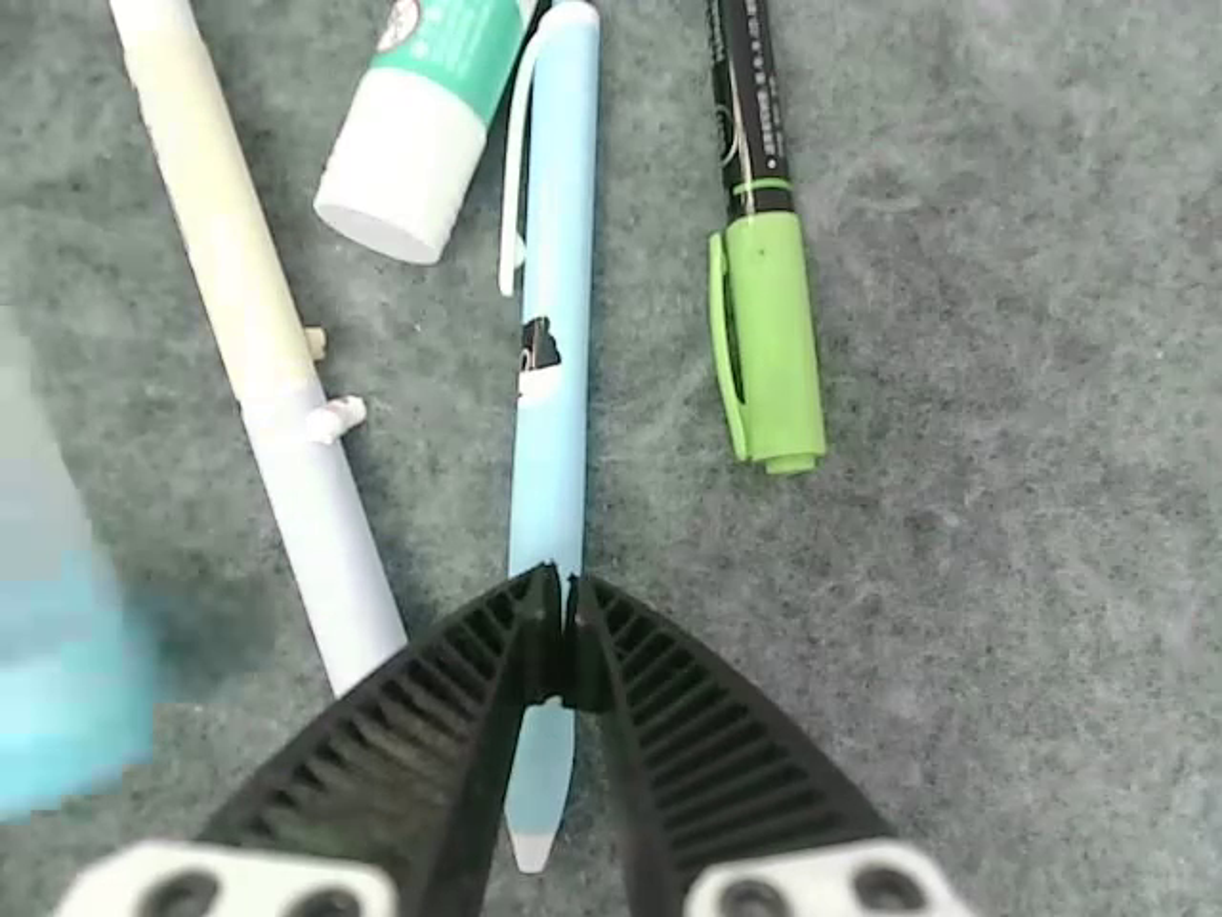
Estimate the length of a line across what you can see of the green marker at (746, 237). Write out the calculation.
Real size ≈ 1.5 cm
Edge pixels: (708, 241), (801, 232)
Size in the image = √((801 - 708)² + (241 - 232)²) = 93 px
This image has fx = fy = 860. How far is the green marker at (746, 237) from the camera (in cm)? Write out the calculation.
Distance = focal length × real size / size in the image = 860 × 1.5 / 93 = 13.9 cm
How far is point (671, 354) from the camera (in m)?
0.144
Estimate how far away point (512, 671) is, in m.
0.109
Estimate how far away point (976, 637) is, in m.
0.144
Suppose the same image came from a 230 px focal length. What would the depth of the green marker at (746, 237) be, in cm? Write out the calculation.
Distance = focal length × real size / size in the image = 230 × 1.5 / 93 = 3.7 cm
